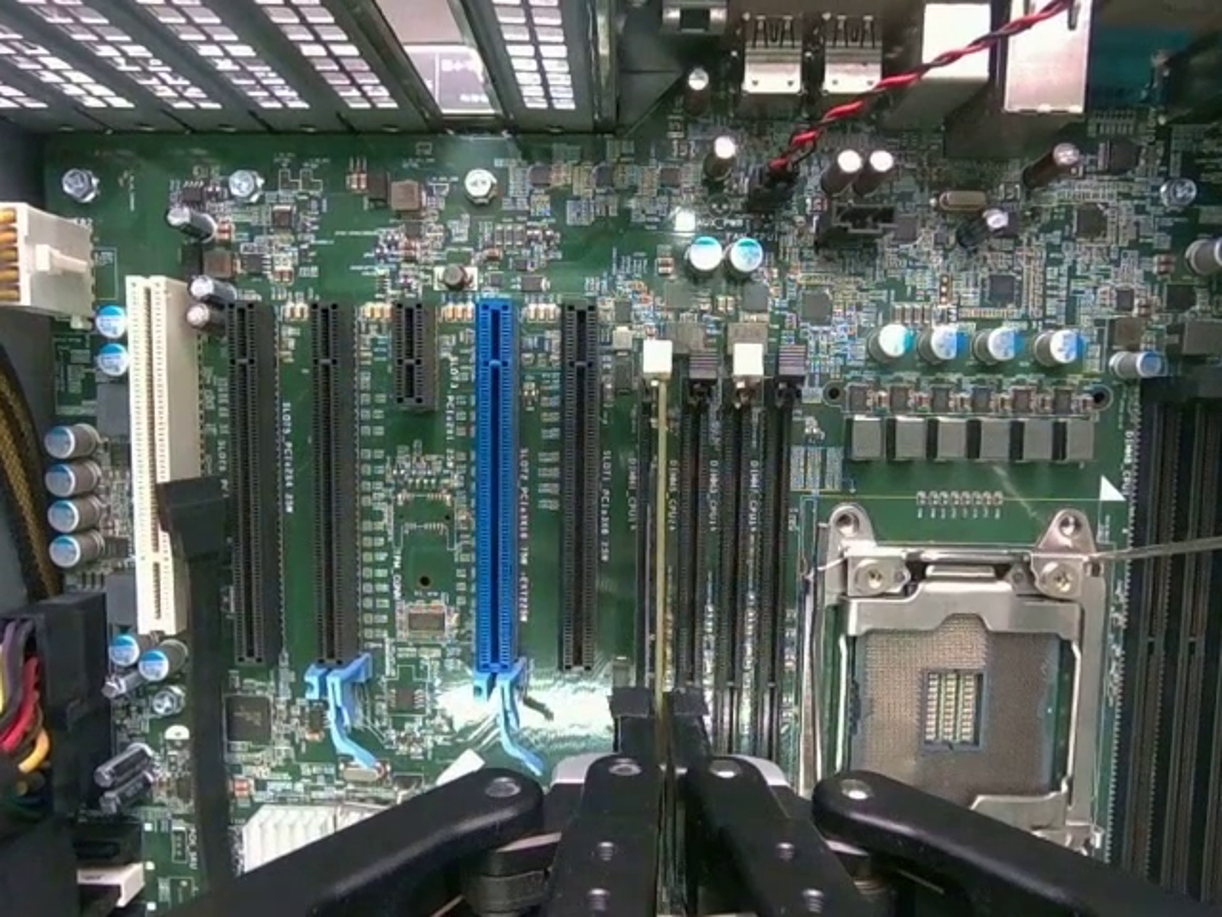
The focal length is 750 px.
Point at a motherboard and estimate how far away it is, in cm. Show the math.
Position in the image: (566, 421)
Edge pixels: (100, 522), (1135, 465)
Apparent span = sqrt((1135 - 100)**2 + (522 - 465)**2) = 1037 px
True span ~ 26.4 cm
Depth = focal length * true span / apparent span = 750 * 26.4 / 1037 = 19.1 cm
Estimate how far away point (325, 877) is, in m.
0.079
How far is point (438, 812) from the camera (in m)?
0.092
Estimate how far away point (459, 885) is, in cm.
9.4
